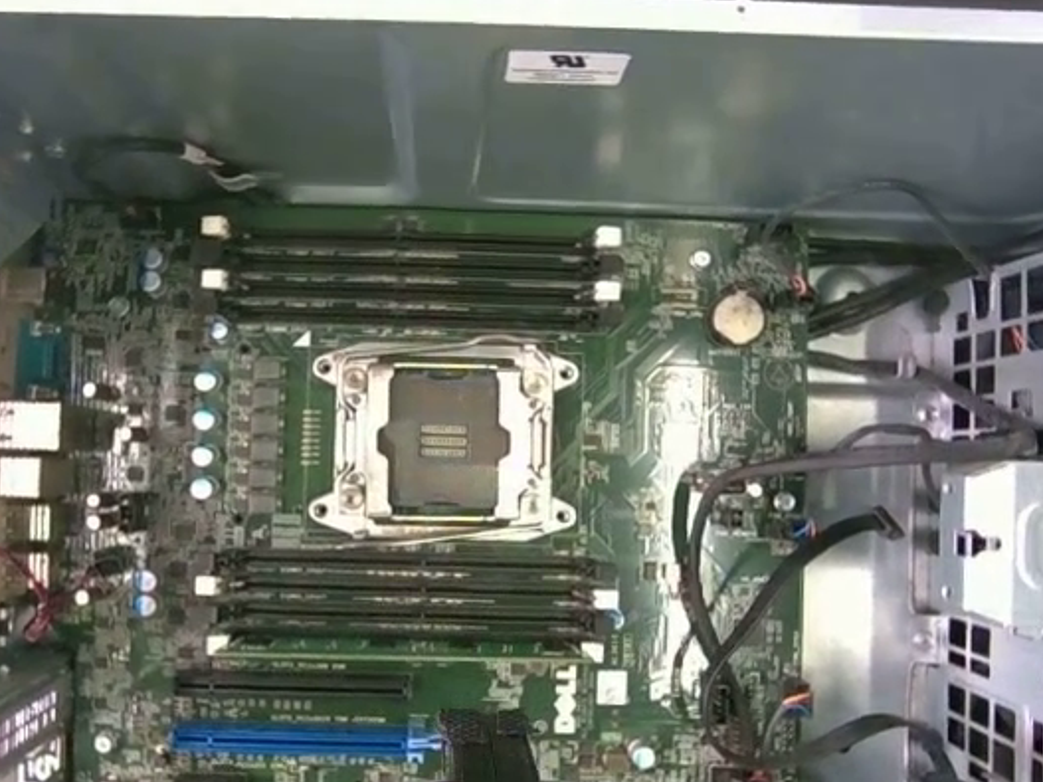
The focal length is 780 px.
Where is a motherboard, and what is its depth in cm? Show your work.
Position in the image: (345, 489)
Edges: (18, 547), (671, 547)
Span in pixels = 671 - 18 = 653 px
Actual span ≈ 25.2 cm
Depth = focal length · actual span / span in pixels = 780 · 25.2 / 653 = 30.1 cm
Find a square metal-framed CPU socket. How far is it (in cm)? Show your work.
Position in the image: (442, 428)
Edges: (334, 437), (550, 441)
Span in pixels = √((550 - 334)² + (441 - 437)²) = 216 px
Actual span ≈ 8.5 cm
Depth = focal length · actual span / span in pixels = 780 · 8.5 / 216 = 30.7 cm
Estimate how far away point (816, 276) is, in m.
0.33
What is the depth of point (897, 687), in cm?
32.7
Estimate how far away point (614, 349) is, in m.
0.31
